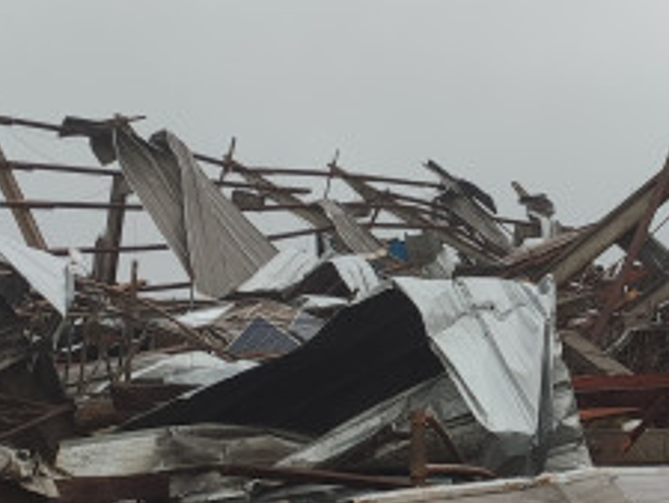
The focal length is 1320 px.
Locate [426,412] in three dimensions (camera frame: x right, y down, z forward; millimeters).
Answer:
(467, 797, 6541)

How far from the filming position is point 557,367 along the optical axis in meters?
7.72

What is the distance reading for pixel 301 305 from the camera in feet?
36.0

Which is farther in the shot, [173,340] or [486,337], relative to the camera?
[173,340]

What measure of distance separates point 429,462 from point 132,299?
354 centimetres

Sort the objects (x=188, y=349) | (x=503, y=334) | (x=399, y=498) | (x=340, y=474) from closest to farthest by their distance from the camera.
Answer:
(x=399, y=498), (x=340, y=474), (x=503, y=334), (x=188, y=349)

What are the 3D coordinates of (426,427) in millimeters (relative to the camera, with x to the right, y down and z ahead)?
(461, 859, 6459)

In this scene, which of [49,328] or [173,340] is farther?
[173,340]

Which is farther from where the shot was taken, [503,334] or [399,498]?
[503,334]

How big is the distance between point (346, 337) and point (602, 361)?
3.58 meters

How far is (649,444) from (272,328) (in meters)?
3.00

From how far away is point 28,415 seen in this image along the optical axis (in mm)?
7821

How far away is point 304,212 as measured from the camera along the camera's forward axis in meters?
12.9

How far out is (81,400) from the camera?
28.3ft

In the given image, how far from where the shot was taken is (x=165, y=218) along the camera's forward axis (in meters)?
10.4

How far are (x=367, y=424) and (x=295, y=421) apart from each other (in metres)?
0.61

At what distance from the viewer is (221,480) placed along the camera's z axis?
667 cm

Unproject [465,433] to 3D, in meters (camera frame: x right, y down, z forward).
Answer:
(0.70, 0.95, 6.91)

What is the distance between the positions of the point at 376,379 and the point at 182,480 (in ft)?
4.23

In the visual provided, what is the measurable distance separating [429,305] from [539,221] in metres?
8.54

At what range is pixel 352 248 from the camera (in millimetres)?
12938

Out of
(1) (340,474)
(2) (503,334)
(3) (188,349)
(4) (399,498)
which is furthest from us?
(3) (188,349)

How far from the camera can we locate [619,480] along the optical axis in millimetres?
6139
